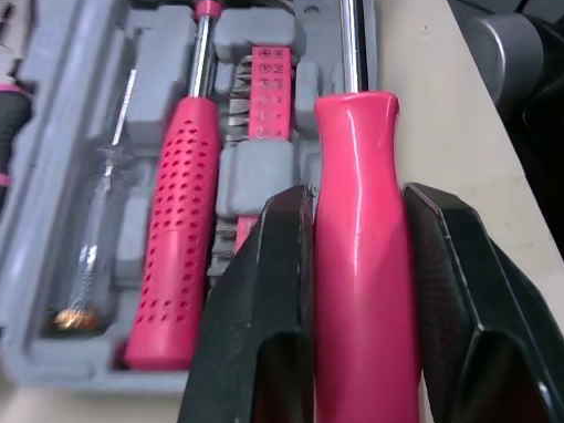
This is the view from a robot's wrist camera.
- Pushing the pink studded grip from its right side in the image, would it travel toward the middle or the edge of the photo?
- The edge
- If something struck the pink studded grip on its left as seen in the photo, would the pink studded grip move toward the edge or the middle of the frame?
- The middle
